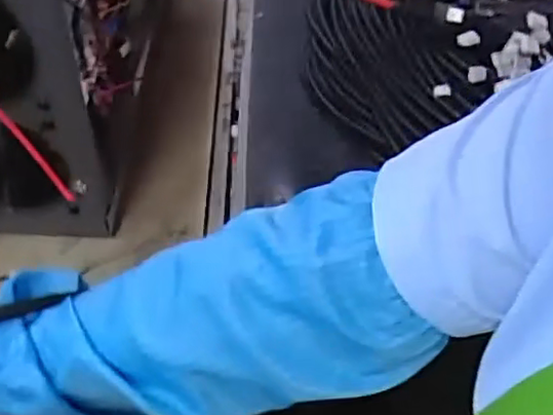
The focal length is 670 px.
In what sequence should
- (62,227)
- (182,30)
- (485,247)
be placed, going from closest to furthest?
(485,247) < (62,227) < (182,30)

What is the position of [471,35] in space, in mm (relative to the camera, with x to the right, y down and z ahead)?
(173, -155, 619)

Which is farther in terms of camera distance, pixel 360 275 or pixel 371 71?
pixel 371 71

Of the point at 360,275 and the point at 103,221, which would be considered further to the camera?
the point at 103,221

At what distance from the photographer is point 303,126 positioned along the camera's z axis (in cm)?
71.2

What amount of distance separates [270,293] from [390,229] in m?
0.066

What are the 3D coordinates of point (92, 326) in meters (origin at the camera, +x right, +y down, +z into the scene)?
(-0.100, 0.065, 0.360)

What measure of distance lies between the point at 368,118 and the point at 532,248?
0.440 meters

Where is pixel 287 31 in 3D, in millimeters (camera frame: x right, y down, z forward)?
(12, -203, 770)

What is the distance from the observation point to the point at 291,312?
0.327m

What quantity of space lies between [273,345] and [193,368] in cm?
4.4

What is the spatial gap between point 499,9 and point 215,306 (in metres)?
0.479

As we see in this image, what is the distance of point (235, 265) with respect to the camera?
336mm

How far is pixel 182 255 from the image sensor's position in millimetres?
358

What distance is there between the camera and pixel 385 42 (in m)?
0.727

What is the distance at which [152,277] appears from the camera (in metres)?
0.357

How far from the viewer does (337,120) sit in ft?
2.340

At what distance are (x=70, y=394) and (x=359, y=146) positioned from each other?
0.412 m

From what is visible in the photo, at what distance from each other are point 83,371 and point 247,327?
0.325 ft

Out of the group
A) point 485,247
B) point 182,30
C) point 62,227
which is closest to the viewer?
point 485,247

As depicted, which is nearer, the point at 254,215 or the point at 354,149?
the point at 254,215

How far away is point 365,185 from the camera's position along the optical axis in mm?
333

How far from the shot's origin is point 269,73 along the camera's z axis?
744 mm
